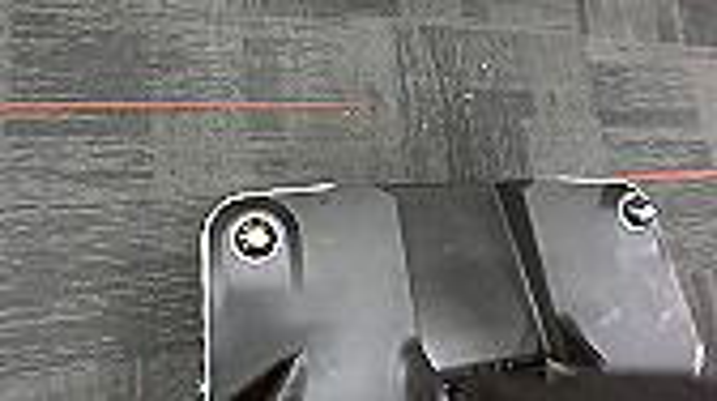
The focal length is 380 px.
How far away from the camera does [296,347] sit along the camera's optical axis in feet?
1.322

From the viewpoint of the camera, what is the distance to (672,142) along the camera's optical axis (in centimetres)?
101.5

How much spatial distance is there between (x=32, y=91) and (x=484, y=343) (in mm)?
794

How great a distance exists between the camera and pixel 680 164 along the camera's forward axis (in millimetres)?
1012

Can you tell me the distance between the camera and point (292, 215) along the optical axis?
1.442 ft

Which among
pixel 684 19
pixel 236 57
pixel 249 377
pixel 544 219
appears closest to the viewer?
pixel 249 377

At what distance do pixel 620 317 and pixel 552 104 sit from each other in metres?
0.592

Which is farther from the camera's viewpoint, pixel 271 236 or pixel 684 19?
pixel 684 19

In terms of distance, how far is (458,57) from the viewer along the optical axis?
87.3 centimetres

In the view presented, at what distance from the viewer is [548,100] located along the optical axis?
0.926 m

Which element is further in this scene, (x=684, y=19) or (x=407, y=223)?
(x=684, y=19)

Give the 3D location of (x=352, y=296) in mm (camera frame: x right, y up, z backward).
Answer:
(-1, -96, -432)

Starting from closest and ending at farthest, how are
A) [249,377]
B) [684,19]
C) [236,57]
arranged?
1. [249,377]
2. [236,57]
3. [684,19]

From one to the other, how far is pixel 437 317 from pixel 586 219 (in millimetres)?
268

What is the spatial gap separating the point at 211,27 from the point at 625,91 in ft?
3.360

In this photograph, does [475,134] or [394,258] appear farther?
[475,134]

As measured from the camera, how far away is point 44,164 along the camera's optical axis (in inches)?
24.05

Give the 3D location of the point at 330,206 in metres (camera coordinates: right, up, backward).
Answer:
(-0.027, 0.005, -0.456)

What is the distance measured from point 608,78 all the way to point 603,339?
787 millimetres

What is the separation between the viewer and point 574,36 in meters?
0.982

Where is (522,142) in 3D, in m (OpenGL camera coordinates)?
(0.393, 0.158, -0.886)

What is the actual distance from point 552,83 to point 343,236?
781mm

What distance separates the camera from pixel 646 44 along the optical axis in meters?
1.051
